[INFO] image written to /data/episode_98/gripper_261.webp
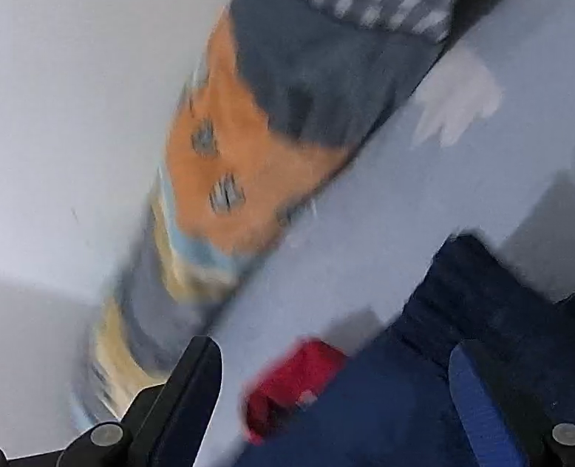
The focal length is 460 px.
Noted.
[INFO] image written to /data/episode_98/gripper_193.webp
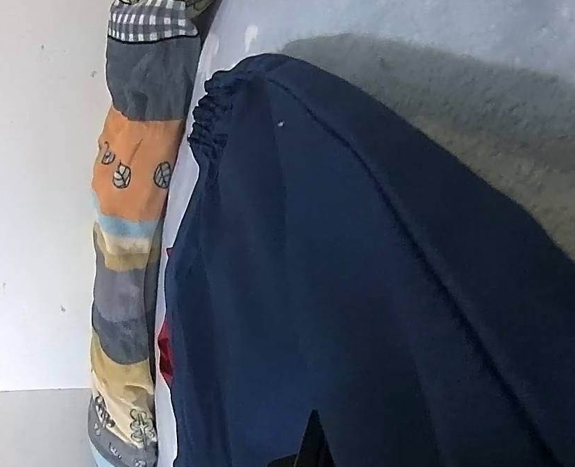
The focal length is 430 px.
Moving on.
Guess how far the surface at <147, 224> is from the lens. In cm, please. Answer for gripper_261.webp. 56.8cm
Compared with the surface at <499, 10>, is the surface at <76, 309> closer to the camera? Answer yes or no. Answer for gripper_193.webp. no
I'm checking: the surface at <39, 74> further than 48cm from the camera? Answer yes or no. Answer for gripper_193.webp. yes
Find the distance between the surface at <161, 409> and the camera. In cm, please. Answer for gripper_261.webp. 8.5cm
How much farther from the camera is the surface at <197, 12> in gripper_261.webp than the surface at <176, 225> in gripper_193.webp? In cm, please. 22.0cm
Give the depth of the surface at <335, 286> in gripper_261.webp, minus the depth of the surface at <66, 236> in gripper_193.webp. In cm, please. -79.8cm
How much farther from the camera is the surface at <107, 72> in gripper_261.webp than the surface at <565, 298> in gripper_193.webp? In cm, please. 79.5cm
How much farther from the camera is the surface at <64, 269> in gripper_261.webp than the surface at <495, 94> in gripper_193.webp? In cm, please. 116.9cm
